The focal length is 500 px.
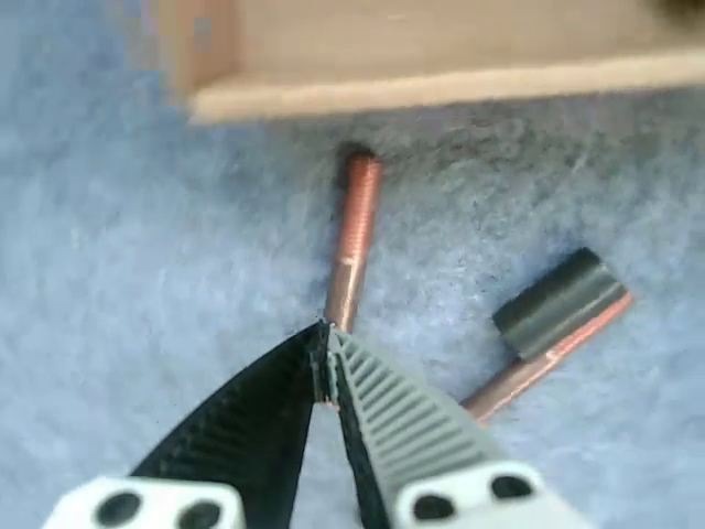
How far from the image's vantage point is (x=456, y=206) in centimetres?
14.1

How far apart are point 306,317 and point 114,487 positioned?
87mm

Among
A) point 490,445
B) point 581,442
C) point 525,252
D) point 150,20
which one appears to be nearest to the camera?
point 490,445

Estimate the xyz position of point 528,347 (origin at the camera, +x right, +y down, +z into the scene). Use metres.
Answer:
(0.051, 0.025, 0.146)

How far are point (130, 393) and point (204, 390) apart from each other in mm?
26

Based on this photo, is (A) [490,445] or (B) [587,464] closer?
(A) [490,445]

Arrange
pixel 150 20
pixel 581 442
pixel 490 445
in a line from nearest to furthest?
pixel 490 445 → pixel 150 20 → pixel 581 442

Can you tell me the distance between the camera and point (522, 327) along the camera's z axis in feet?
0.473

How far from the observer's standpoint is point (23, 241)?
0.149m

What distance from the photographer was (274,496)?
0.284 feet

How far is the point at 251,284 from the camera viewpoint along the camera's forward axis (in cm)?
15.3

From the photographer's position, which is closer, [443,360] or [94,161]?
[94,161]

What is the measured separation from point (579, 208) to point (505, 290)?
3.1 cm

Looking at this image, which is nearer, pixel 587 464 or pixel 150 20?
pixel 150 20

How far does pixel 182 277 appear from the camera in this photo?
153mm

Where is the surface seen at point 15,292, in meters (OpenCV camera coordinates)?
(-0.106, 0.009, 0.157)

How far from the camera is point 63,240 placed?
0.488ft

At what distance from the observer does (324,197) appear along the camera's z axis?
141 mm

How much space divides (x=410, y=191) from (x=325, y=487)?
0.390ft

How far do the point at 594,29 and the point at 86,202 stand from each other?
0.466 feet

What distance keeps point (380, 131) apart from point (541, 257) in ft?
0.197

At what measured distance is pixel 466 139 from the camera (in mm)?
133

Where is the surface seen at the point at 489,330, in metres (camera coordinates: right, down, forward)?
(0.043, 0.021, 0.157)
